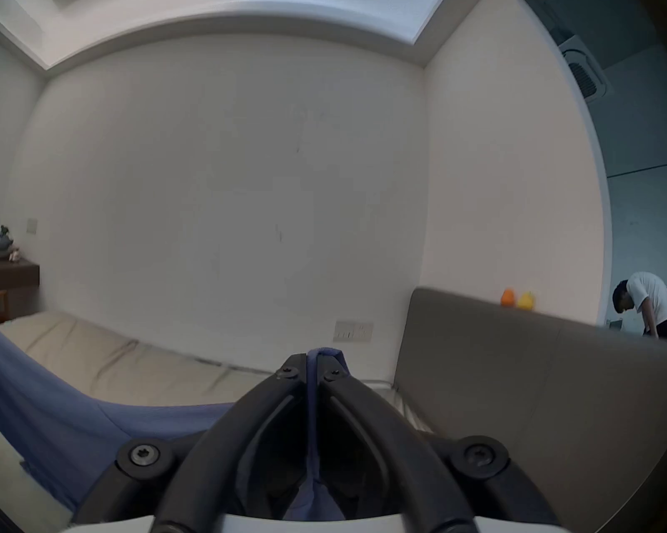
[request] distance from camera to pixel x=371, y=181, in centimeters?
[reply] About 103.7 centimeters
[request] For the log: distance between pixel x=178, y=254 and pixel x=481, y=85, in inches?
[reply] About 58.0 inches
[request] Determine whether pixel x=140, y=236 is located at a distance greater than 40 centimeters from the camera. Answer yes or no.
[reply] Yes
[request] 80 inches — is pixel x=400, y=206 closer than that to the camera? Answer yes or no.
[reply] Yes
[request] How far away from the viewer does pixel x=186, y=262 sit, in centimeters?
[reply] About 89.8 centimeters
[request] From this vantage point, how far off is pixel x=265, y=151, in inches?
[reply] About 37.2 inches
